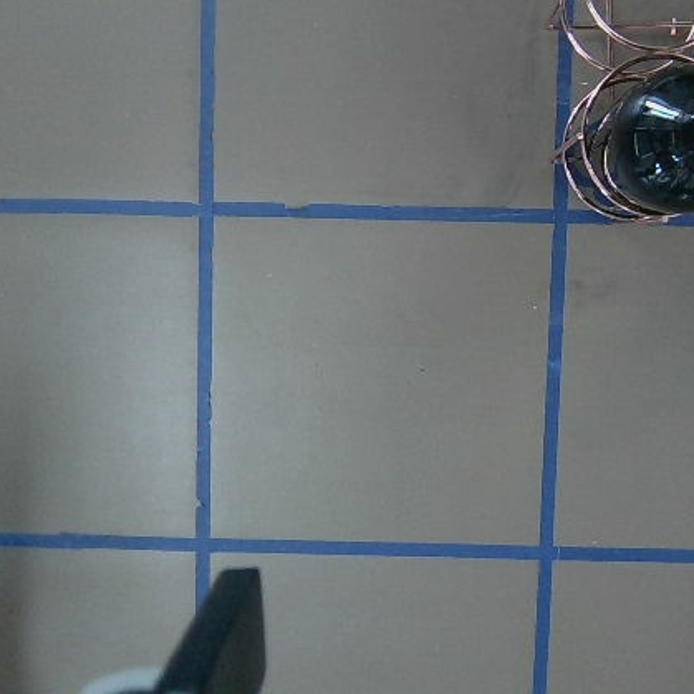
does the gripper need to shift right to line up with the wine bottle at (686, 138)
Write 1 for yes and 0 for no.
1
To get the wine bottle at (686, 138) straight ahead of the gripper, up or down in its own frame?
up
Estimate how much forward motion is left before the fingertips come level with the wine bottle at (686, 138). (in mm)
186
